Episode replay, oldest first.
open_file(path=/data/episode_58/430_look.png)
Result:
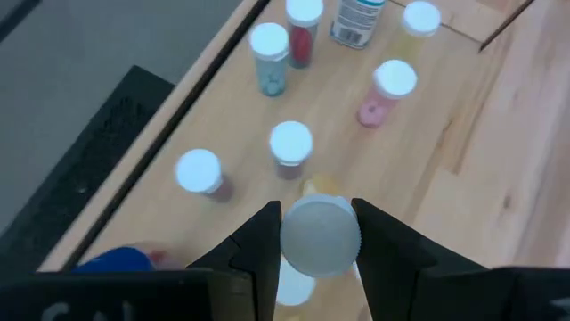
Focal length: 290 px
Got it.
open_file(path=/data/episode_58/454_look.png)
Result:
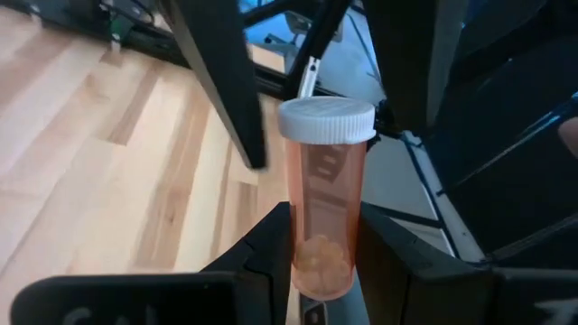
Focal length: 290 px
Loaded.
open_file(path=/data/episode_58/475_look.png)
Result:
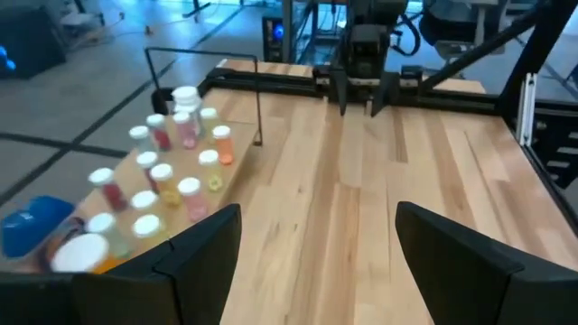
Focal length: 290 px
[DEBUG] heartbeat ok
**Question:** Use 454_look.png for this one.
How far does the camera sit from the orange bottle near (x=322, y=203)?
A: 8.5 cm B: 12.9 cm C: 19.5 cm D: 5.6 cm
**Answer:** A

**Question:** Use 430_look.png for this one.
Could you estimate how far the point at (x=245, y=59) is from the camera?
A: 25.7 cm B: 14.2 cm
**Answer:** A

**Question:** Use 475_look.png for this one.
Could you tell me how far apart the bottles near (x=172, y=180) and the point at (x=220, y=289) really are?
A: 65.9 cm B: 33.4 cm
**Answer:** B

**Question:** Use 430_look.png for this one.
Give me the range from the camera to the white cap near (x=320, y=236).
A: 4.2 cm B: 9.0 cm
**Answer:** B

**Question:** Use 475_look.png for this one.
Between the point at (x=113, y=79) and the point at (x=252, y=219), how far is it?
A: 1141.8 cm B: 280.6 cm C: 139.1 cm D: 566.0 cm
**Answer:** B

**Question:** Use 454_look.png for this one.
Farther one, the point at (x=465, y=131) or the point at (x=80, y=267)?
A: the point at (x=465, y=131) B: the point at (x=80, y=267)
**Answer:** A

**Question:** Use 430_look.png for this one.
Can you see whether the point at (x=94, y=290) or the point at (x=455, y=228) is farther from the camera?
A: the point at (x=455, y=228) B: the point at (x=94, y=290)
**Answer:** A

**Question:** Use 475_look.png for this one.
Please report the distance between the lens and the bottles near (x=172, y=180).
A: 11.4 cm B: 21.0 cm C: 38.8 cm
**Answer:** C

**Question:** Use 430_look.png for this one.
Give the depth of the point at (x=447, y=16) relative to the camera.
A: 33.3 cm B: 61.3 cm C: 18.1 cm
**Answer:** A

